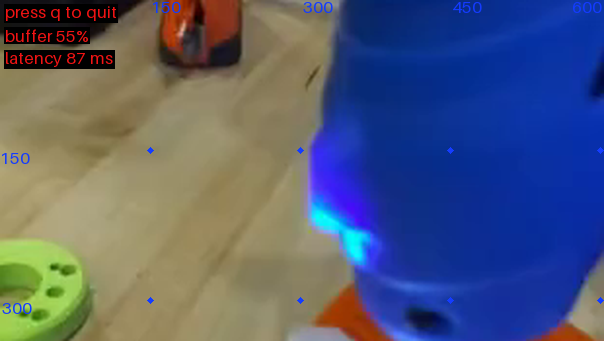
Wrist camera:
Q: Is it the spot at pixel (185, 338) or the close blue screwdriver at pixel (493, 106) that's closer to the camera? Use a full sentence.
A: Of the spot at pixel (185, 338) and the close blue screwdriver at pixel (493, 106), the one in front from the camera's view is the close blue screwdriver at pixel (493, 106).
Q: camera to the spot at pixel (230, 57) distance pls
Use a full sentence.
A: The distance between the lens and the spot at pixel (230, 57) is 70.4 cm.
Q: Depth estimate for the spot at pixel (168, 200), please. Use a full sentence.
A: The depth at the spot at pixel (168, 200) is 50.4 cm.
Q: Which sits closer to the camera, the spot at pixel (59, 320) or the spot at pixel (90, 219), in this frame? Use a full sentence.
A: The spot at pixel (59, 320) and the spot at pixel (90, 219) differ in depth, and the closer of them is the spot at pixel (59, 320).
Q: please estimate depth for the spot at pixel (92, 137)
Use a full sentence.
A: Relative to the camera, the spot at pixel (92, 137) sits at a depth of 57.5 cm.
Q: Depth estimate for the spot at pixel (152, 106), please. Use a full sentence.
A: The distance between the lens and the spot at pixel (152, 106) is 62.8 cm.
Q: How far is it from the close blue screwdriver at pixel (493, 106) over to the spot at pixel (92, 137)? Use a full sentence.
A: A straight line from the close blue screwdriver at pixel (493, 106) to the spot at pixel (92, 137) would be 51.3 cm long.
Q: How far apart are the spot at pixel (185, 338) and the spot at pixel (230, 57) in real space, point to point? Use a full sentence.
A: The distance from the spot at pixel (185, 338) to the spot at pixel (230, 57) is 37.5 cm.
